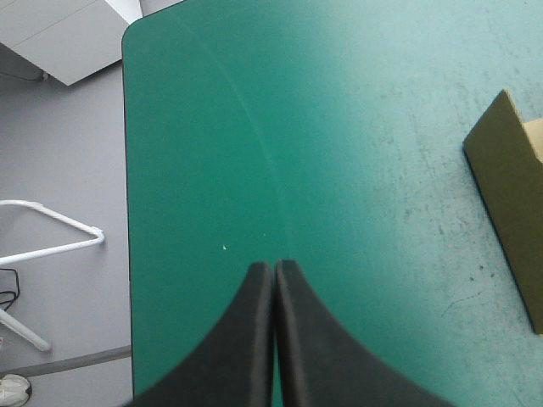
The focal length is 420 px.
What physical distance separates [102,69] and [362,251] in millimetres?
1592

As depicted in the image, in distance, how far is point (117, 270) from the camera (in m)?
1.415

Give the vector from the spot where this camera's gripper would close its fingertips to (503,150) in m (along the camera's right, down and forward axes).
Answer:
(0.182, -0.057, 0.211)

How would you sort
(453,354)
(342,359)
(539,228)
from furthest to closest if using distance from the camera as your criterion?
(453,354)
(539,228)
(342,359)

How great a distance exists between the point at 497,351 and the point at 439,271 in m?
0.076

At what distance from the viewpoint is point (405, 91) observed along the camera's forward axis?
0.441m

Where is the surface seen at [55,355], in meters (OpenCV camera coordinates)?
(-0.705, 0.576, 1.407)

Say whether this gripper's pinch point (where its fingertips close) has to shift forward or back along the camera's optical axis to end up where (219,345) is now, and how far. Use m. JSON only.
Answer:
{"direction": "back", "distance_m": 0.044}

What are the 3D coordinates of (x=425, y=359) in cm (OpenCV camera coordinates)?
(13.6, 15.3, 36.7)

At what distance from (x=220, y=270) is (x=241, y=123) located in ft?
0.568

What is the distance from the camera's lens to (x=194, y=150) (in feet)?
1.669

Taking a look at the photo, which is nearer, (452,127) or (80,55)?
(452,127)

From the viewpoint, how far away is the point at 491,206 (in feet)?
1.228

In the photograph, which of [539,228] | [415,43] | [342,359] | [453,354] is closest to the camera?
[342,359]

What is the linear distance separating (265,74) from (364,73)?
11.7 cm

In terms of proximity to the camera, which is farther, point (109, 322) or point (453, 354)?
point (109, 322)

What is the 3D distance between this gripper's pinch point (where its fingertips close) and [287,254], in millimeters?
317

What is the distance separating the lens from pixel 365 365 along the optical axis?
0.224 feet

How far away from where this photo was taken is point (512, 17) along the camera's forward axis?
0.426m

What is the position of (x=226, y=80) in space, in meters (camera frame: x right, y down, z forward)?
(-0.051, -0.128, 0.522)

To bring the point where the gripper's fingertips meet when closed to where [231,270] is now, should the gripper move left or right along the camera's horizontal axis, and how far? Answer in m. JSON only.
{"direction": "left", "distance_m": 0.041}

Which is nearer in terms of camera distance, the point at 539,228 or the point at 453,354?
the point at 539,228

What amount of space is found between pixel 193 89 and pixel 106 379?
45.06 inches

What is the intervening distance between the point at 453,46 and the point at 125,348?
1.279 m

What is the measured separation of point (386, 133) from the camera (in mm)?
435

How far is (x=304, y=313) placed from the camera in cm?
8.7

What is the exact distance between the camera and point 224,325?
3.30 inches
